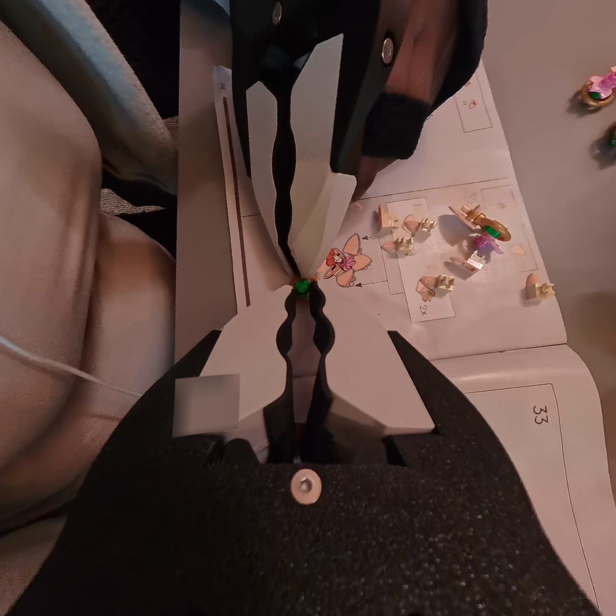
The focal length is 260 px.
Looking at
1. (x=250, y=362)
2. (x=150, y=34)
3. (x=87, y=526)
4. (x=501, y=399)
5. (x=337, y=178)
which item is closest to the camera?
(x=87, y=526)

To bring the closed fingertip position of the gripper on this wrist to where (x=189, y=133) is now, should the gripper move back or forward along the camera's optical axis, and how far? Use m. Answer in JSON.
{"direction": "forward", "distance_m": 0.030}

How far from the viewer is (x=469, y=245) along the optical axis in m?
0.152

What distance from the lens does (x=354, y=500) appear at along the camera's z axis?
0.047 m

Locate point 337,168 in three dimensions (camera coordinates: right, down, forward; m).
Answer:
(0.011, -0.053, 0.099)

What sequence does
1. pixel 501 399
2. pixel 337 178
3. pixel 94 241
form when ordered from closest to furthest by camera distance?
pixel 337 178 → pixel 501 399 → pixel 94 241

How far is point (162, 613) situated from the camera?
0.036 metres

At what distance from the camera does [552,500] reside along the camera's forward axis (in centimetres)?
12.7

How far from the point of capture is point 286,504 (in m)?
0.047

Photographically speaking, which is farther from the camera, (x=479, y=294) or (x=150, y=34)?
(x=150, y=34)

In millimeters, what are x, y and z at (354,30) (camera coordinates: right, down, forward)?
(15, -87, 81)

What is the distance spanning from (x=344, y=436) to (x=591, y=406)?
0.147 metres

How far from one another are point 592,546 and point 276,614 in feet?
0.588

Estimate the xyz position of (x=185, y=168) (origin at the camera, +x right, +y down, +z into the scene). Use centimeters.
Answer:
(-8.0, -9.1, 16.9)

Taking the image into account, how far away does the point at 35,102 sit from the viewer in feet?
0.426

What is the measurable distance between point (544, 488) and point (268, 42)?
242mm

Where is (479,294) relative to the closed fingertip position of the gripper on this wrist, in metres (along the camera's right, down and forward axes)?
(0.098, 0.002, 0.003)

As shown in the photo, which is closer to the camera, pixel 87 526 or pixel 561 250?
pixel 87 526

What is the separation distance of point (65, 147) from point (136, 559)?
7.56 inches

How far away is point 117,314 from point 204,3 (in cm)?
23.9

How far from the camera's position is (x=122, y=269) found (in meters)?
0.204

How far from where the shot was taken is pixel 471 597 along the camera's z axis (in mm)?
38

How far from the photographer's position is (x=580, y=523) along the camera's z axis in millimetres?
125

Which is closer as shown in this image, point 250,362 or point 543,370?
point 250,362

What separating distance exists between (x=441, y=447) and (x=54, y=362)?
17.1 centimetres

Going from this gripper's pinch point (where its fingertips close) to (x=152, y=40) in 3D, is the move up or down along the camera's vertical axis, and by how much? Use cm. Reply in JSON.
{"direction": "up", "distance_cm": 21.9}

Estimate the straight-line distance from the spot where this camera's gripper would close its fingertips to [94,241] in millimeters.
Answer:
141
